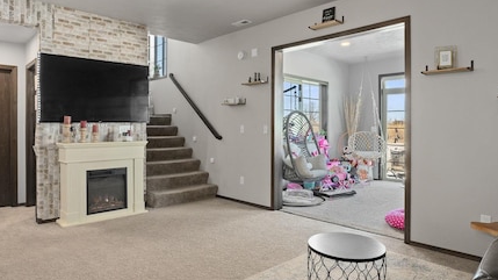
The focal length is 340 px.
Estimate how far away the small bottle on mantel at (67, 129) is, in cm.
431.2
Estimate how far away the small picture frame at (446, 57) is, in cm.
319.9
